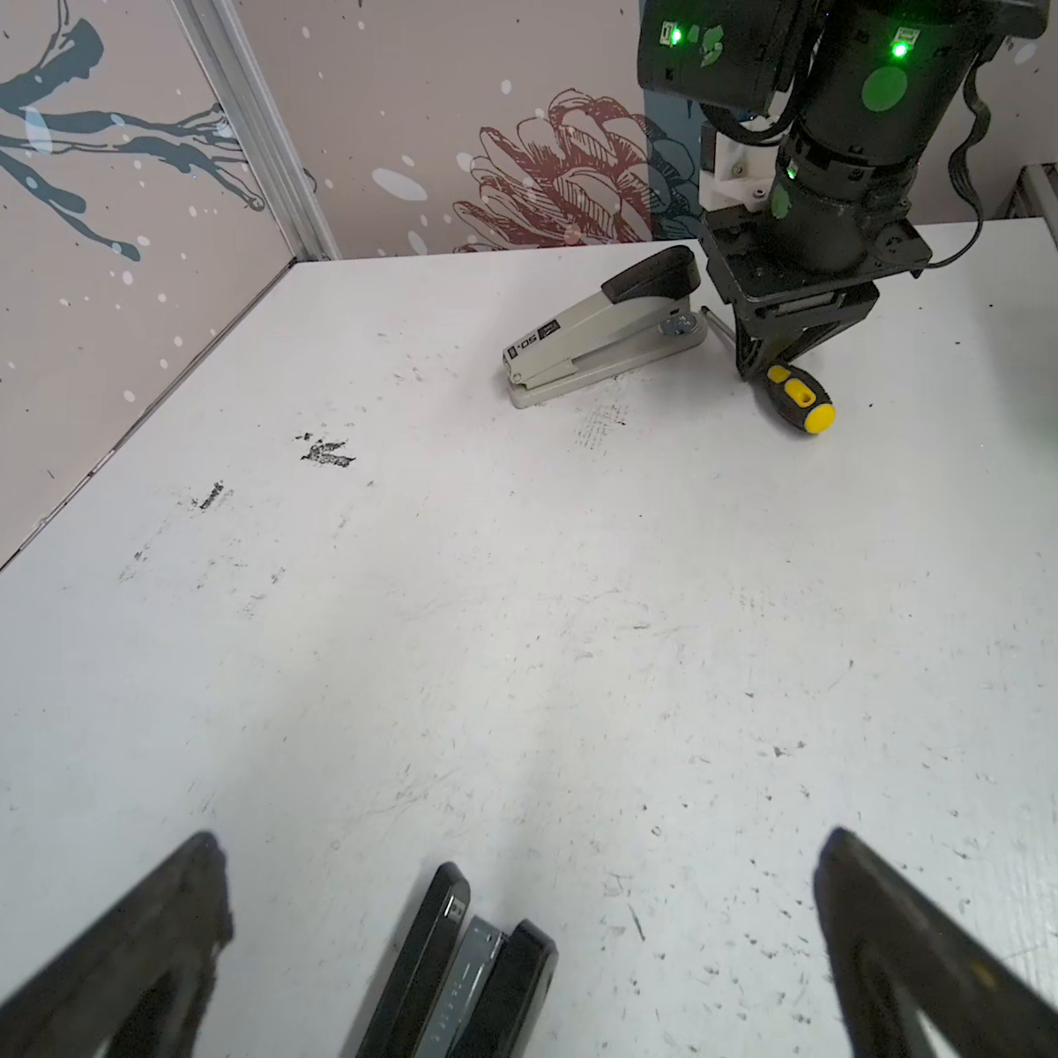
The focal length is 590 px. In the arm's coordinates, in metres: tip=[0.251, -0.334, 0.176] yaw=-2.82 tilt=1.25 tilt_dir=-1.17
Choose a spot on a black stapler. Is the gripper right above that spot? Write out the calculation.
Black stapler: pixel (458, 972)
Going straight down, the gripper lands at: (620, 1013)
Offset right in the image ~ -0.054 m
Offset up in the image ~ 0.011 m
Image right, in the arm's axes = (cos(yaw), sin(yaw)) = (cos(-2.82), sin(-2.82)) = (-0.949, -0.316)
Image up, in the arm's axes = (-sin(yaw), cos(yaw)) = (0.316, -0.949)
Move = offset right * image right + offset up * image up = -0.054 * (-0.949, -0.316) + 0.011 * (0.316, -0.949) = (0.055, 0.007) m
Goal = tip + move = (0.251, -0.334) + (0.055, 0.007) = (0.306, -0.327) m
Length of the move = sqrt(0.055**2 + 0.007**2) = 0.055 m
Lined up (within 0.02 m)? 0.055 >= 0.02, so no
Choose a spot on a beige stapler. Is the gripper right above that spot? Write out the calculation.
Beige stapler: pixel (595, 337)
Going straight down, the gripper lands at: (620, 1013)
Offset right in the image ~ 0.034 m (as if seen from straight overhead; perspective puts the point's pixel left of the landing spot)
Offset up in the image ~ 0.346 m
Image right, in the arm's axes = (cos(yaw), sin(yaw)) = (cos(-2.82), sin(-2.82)) = (-0.949, -0.316)
Image up, in the arm's axes = (-sin(yaw), cos(yaw)) = (0.316, -0.949)
Move = offset right * image right + offset up * image up = 0.034 * (-0.949, -0.316) + 0.346 * (0.316, -0.949) = (0.077, -0.339) m
Goal = tip + move = (0.251, -0.334) + (0.077, -0.339) = (0.328, -0.673) m
Length of the move = sqrt(0.077**2 + (-0.339)**2) = 0.348 m
Lined up (within 0.02 m)? 0.348 >= 0.02, so no
